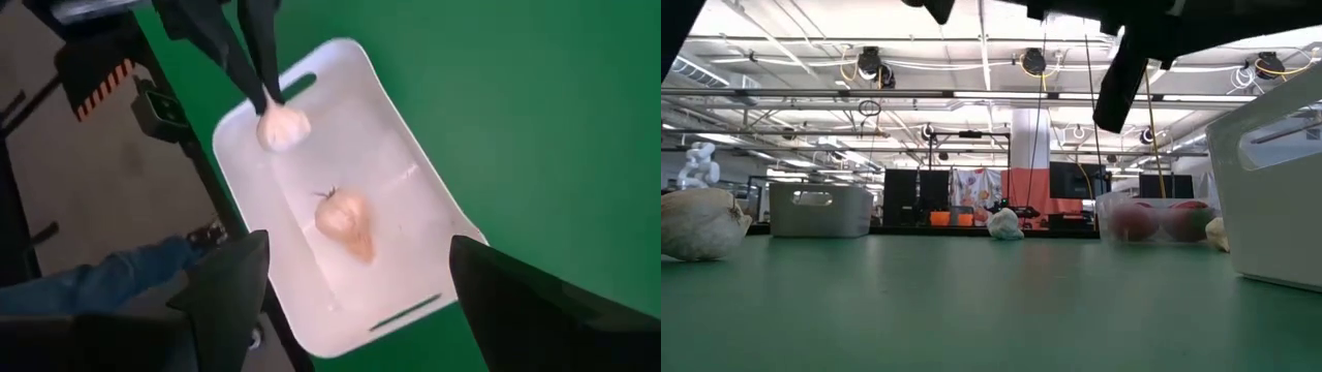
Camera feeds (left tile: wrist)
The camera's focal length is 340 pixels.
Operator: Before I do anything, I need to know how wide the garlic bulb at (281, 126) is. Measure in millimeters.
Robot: About 28 millimeters
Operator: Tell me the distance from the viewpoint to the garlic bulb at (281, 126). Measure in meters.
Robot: About 0.201 meters
